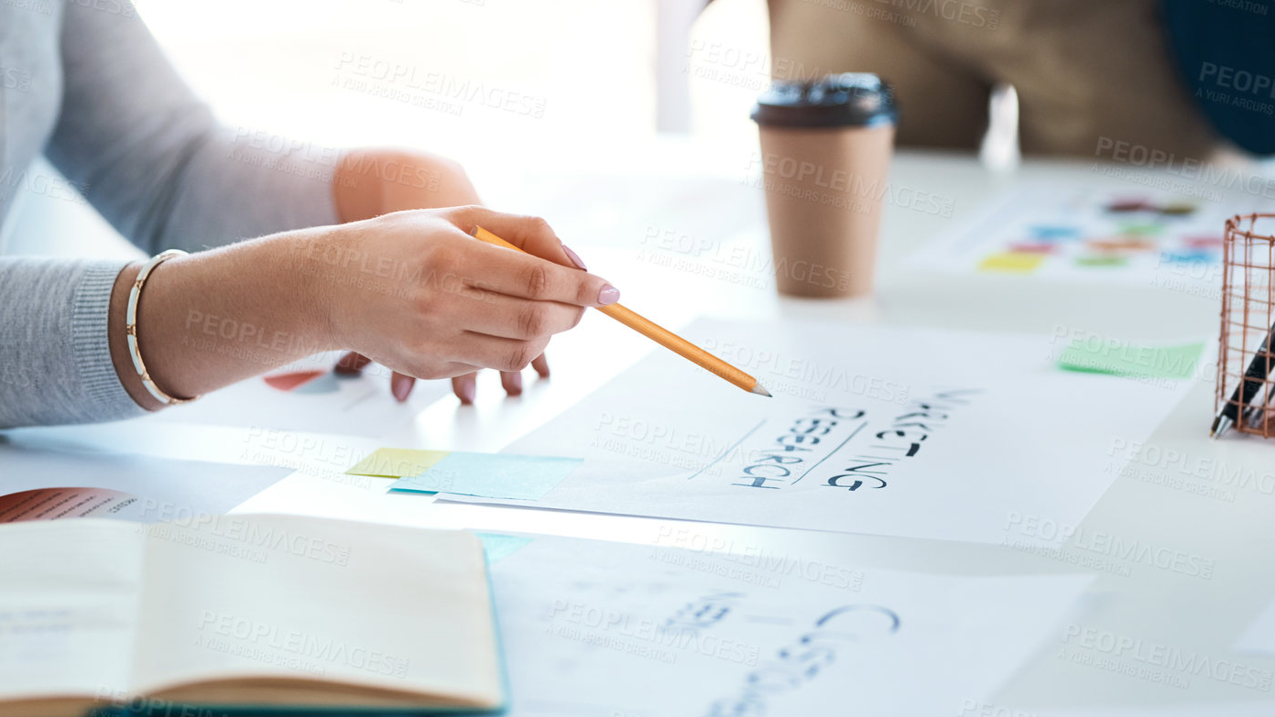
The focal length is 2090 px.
1. Order the khaki trousers and the orange pencil by distance to the camera: which is closest?
The nearer one is the orange pencil.
2. Confirm or deny: the orange pencil is wider than 20 millimeters. True or false?
False.
3. Distance of the handwritten note at pixel (854, 435) from the lens?
1022 millimeters or so.
